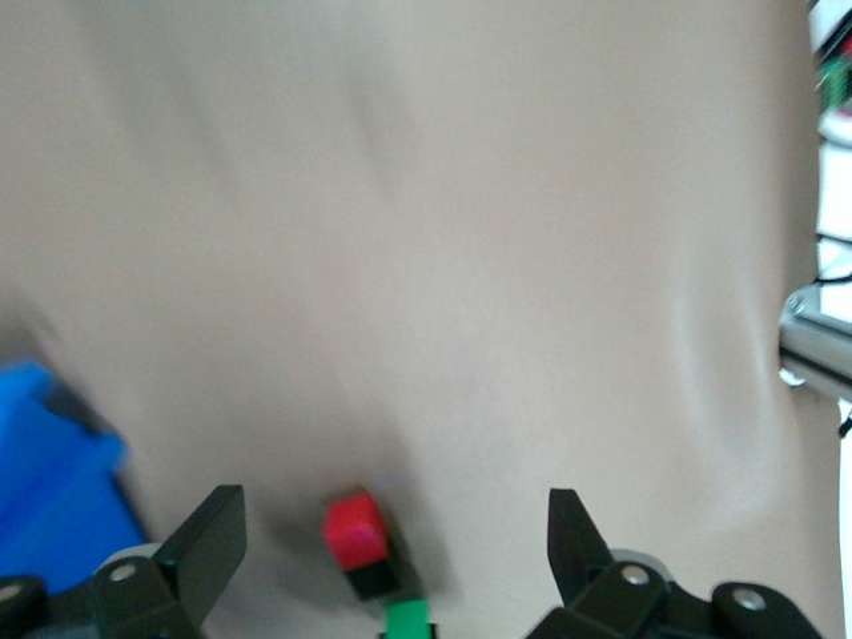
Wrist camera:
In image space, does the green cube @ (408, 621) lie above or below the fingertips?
below
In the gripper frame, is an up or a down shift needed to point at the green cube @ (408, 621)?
down
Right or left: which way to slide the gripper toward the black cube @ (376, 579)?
left
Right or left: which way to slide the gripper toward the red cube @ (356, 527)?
left
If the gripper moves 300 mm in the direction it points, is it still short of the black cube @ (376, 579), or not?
no
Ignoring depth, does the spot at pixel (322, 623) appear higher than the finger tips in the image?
no
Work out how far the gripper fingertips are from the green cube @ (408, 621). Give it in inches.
12.6 in
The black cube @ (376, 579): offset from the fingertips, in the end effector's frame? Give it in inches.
left: 1.3 in, then down: 6.2 in, then forward: 8.9 in
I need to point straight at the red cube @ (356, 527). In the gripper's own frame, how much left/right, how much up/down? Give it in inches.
left: 1.7 in, then down: 4.1 in
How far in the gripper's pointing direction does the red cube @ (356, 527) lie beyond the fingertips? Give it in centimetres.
20.2 cm
